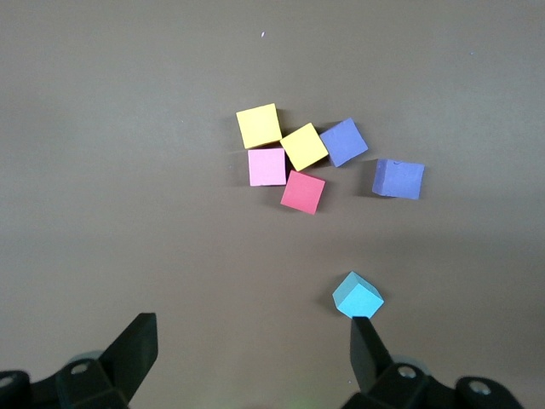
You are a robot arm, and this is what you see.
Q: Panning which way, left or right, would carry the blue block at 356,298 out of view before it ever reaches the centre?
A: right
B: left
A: B: left
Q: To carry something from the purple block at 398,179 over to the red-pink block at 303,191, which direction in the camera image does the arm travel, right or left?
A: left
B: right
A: A: left
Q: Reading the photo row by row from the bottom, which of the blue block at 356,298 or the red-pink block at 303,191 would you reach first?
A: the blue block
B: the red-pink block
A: A: the blue block
